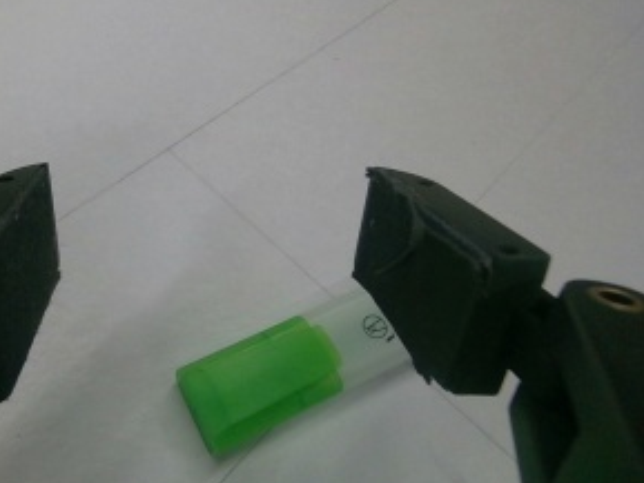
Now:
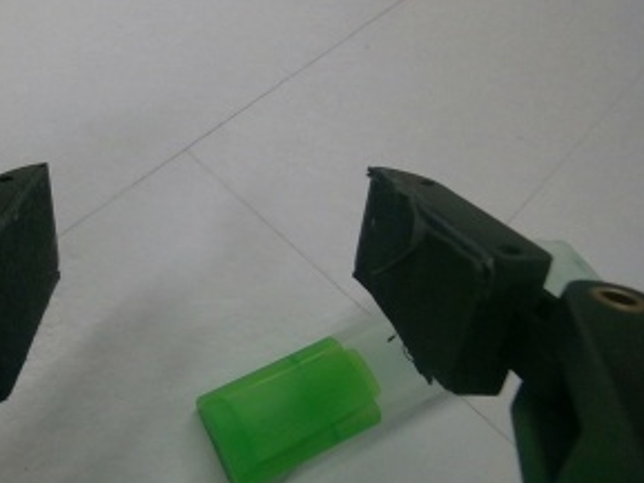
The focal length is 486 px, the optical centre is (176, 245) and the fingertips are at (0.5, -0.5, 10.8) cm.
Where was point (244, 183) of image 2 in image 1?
[221, 180]
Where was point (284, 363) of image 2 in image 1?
[256, 338]
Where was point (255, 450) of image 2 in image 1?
[228, 415]
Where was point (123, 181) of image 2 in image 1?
[110, 177]
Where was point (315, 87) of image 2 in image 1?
[289, 94]
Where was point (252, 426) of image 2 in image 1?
[227, 393]
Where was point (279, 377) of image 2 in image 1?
[251, 350]
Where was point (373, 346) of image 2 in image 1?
[336, 323]
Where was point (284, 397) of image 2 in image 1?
[255, 367]
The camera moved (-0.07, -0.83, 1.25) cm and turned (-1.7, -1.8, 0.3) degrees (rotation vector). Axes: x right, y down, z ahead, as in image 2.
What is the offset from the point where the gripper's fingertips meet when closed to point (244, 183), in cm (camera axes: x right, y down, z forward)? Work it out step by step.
Match in image 1: (221, 180)
Lens distortion: small
Corrected for the turn = (221, 180) rotated by (1.7, 1.8, -0.3) degrees = (236, 165)
Disparity in y = 165 - 183 = -18 px
Pixels from centre = 165 - 245 = -80 px
Depth = (focal length * move down - pixels from centre * move ahead) / disparity = (486 * (-0.83) - (-80) * 1.25) / (-18) = (-403.38 - (-100)) / (-18) = -303.38 / (-18) = 16.9 cm
Right of the camera = (x - centre x) * depth / focal length = (244 - 176) * 16.9 / 486 = 2.4 cm
Down from the camera = (y - centre y) * depth / focal length = (183 - 245) * 16.9 / 486 = -2.2 cm
From the fingertips = (right, down, depth) - fingertips = (2.4, -2.2, 16.9) - (0.5, -0.5, 10.8) = (1.9, -1.7, 6.1) cm
Between the fingers? no
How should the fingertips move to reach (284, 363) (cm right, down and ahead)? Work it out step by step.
Match in image 1: (256, 338)
Lens distortion: small
Corrected for the turn = (256, 338) rotated by (1.7, 1.8, -0.3) degrees = (272, 323)
Disparity in y = 323 - 363 = -40 px
Pixels from centre = 323 - 245 = 78 px
Depth = (focal length * move down - pixels from centre * move ahead) / disparity = (486 * (-0.83) - 78 * 1.25) / (-40) = (-403.38 - 97.5) / (-40) = -500.88 / (-40) = 12.5 cm
Right of the camera = (x - centre x) * depth / focal length = (284 - 176) * 12.5 / 486 = 2.8 cm
Down from the camera = (y - centre y) * depth / focal length = (363 - 245) * 12.5 / 486 = 3.0 cm
From the fingertips = (right, down, depth) - fingertips = (2.8, 3.0, 12.5) - (0.5, -0.5, 10.8) = (2.3, 3.5, 1.7) cm
Between the fingers? no
